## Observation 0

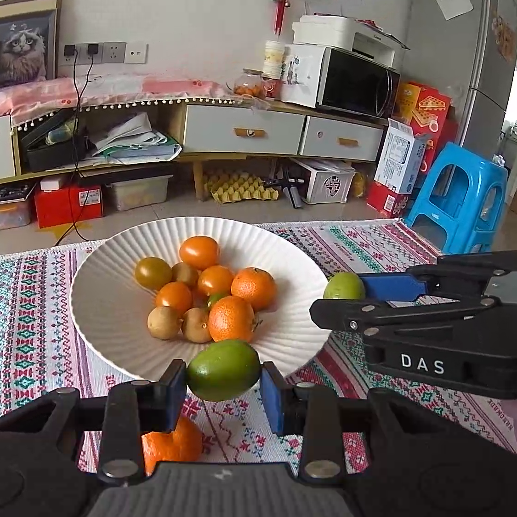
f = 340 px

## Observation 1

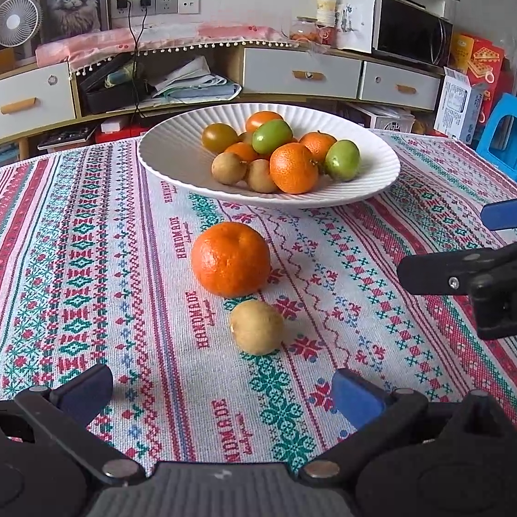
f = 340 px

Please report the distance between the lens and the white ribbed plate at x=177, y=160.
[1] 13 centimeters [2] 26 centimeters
2
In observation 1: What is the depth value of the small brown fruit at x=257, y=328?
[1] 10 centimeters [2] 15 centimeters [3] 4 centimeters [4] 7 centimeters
2
